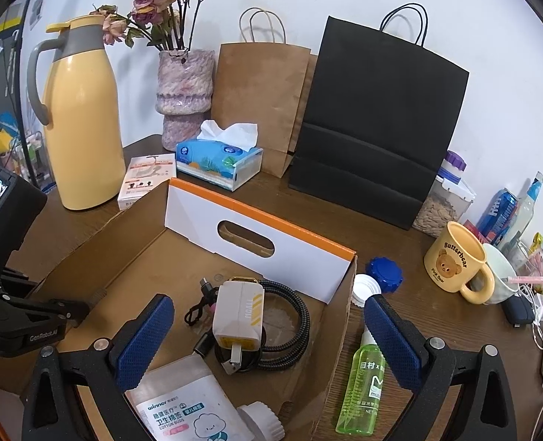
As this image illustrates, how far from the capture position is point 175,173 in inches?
14.12

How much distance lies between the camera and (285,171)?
0.464 meters

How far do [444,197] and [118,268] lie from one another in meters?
0.509

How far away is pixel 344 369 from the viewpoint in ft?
0.574

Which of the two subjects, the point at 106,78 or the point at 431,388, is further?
the point at 106,78

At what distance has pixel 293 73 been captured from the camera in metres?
0.351

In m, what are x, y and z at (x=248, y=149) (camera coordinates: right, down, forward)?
(-0.041, -0.125, 0.389)

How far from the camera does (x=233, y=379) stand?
0.512ft

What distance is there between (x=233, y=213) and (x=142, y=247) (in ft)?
0.392

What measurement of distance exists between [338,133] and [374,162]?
0.077m

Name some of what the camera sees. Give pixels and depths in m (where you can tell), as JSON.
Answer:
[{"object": "yellow bear mug", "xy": [455, 262], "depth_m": 0.248}, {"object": "small white box", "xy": [143, 176], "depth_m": 0.335}, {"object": "yellow jug", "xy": [83, 124]}, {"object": "green spray bottle", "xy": [362, 385], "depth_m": 0.141}, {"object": "cotton bud tub", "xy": [191, 414], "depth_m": 0.097}, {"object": "white tape roll", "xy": [266, 422], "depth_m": 0.101}]

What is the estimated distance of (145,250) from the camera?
0.244 meters

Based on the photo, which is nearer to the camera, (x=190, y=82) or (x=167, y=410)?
(x=167, y=410)

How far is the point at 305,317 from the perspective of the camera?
0.199 m

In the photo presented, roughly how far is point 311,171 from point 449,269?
0.928ft

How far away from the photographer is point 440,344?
0.190 ft

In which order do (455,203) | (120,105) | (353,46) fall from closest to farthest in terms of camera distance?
(353,46)
(455,203)
(120,105)

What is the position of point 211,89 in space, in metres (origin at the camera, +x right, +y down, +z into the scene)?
(-0.129, -0.287, 0.430)
